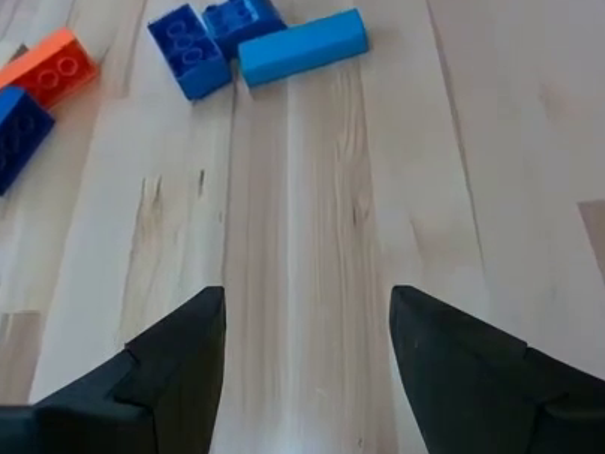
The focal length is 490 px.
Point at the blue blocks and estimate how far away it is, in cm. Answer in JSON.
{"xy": [210, 47], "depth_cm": 30.5}
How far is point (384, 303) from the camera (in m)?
0.214
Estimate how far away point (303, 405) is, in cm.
20.3
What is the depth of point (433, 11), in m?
0.291
